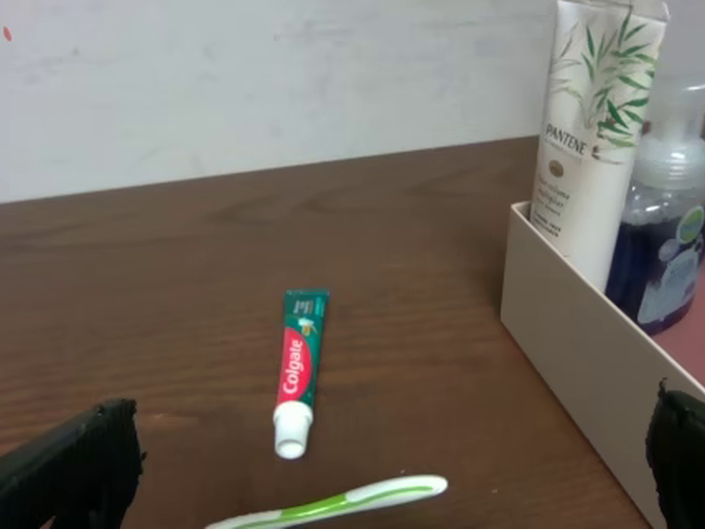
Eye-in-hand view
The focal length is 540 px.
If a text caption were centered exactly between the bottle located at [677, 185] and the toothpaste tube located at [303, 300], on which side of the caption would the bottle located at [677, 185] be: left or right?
Right

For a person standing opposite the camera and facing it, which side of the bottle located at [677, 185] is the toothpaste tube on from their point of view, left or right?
Right

